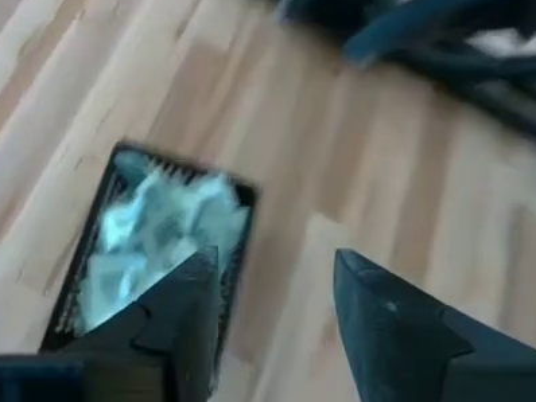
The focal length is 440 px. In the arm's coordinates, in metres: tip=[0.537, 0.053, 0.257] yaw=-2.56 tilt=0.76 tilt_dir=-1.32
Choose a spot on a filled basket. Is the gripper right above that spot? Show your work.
Filled basket: at (156, 249)
Spot straight below the gripper: (164, 332)
Offset right in the image ≈ -0.015 m
Offset up in the image ≈ 0.048 m
Image right, in the arm's axes = (cos(yaw), sin(yaw)) = (cos(-2.56), sin(-2.56)) = (-0.836, -0.549)
Image up, in the arm's axes = (-sin(yaw), cos(yaw)) = (0.549, -0.836)
Move = offset right · image right + offset up · image up = -0.015 · (-0.836, -0.549) + 0.048 · (0.549, -0.836) = (0.039, -0.032) m
Goal = tip + move = (0.537, 0.053) + (0.039, -0.032) = (0.576, 0.021) m
Distance to move = √(0.039² + (-0.032)²) = 0.050 m
Lined up (within 0.02 m)? 0.050 ≥ 0.02, so no
